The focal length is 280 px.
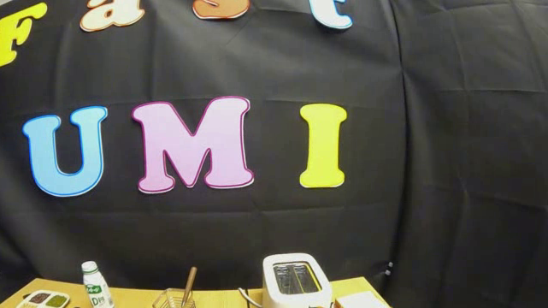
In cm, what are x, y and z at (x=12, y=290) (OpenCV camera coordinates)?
(-97.6, 54.6, 53.8)

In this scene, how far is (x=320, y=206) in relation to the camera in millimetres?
932

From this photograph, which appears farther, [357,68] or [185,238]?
[357,68]

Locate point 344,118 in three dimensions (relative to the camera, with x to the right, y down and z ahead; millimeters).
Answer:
(256, -148, 960)

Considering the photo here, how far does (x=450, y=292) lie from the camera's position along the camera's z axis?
0.718m

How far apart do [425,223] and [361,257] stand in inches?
11.66

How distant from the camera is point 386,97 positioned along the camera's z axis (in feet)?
3.297

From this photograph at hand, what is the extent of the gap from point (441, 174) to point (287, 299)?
30.10 inches

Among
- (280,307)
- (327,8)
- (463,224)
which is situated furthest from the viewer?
(327,8)

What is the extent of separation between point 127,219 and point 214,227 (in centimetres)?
29.7

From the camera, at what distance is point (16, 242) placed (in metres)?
0.581

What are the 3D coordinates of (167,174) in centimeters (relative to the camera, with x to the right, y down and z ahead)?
(-33.8, 7.1, 82.1)

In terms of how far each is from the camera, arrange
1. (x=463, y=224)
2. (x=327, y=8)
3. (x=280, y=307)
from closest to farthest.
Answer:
(x=280, y=307) → (x=463, y=224) → (x=327, y=8)

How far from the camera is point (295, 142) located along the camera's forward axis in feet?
3.009

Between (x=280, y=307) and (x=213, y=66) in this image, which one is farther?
(x=213, y=66)

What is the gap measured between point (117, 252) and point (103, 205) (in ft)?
0.648

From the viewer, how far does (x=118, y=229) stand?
2.555 ft

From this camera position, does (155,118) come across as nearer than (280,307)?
No

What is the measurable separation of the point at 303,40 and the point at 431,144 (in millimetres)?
635

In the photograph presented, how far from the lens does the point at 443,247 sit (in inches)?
31.67

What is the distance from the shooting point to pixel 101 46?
76.5 centimetres

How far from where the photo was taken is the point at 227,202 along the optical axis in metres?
0.866

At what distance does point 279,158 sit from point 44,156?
2.642 feet
